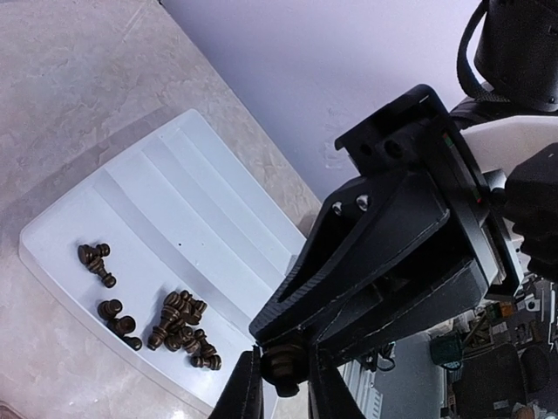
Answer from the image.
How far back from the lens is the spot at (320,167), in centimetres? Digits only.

65.3

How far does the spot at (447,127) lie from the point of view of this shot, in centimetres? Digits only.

9.5

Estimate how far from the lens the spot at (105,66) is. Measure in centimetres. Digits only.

31.7

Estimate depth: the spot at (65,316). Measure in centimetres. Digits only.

18.8

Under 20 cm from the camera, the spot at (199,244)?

no

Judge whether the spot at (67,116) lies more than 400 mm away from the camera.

no

